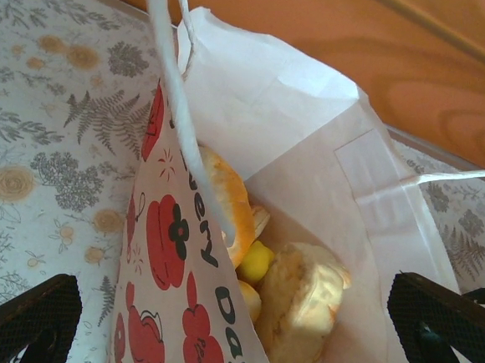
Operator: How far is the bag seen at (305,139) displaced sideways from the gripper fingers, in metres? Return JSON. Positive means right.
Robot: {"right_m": 0.059}
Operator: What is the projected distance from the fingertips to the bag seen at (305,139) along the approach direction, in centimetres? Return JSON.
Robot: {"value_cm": 18.0}
